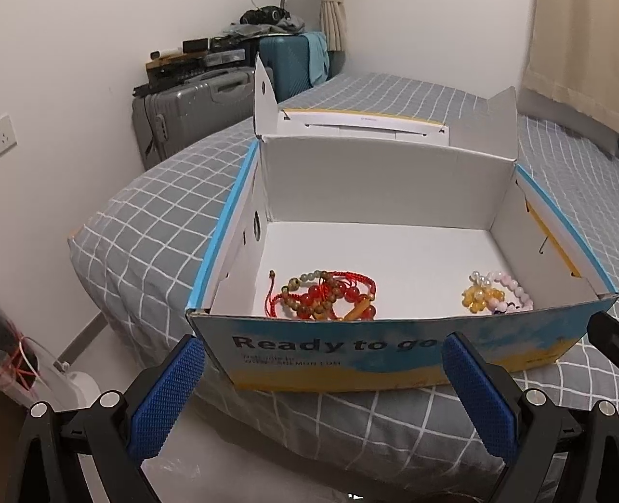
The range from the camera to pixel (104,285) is 0.36 m.
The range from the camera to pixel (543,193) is 0.26 m.
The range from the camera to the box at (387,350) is 0.17 m.
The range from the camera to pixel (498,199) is 0.35 m.
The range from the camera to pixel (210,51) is 0.83 m.
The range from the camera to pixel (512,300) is 0.29 m.
